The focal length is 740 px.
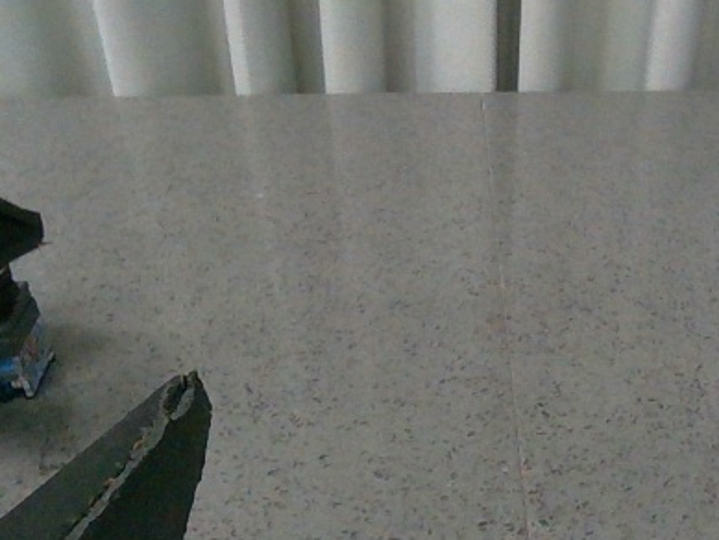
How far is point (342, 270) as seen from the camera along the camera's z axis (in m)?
0.420

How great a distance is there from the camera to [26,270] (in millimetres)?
443

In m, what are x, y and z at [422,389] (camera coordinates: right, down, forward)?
(0.029, 0.054, 0.337)

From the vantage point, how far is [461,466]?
29.8 cm

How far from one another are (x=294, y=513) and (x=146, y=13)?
0.524 m

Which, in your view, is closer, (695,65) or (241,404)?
(241,404)

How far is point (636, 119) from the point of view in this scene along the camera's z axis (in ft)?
1.901

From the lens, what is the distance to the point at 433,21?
2.073ft

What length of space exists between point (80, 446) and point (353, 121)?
360 mm

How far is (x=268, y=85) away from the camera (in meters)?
0.696

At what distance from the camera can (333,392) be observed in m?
0.339

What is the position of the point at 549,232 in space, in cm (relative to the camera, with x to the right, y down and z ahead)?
(11.6, -2.3, 44.0)

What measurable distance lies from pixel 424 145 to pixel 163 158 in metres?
0.197

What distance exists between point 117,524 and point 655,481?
0.254 m

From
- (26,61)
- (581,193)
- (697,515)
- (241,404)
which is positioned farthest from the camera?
(26,61)

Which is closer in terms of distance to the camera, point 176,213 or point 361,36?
point 176,213

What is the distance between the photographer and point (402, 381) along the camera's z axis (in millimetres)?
341

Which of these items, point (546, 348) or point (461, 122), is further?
point (461, 122)

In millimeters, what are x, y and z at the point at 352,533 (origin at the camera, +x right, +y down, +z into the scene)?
(-2, 97, 277)

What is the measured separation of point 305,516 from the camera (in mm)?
285

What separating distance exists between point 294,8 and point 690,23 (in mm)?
352

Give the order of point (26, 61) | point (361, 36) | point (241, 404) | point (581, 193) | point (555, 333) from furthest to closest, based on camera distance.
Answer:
1. point (26, 61)
2. point (361, 36)
3. point (581, 193)
4. point (555, 333)
5. point (241, 404)

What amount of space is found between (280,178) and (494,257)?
0.178 m
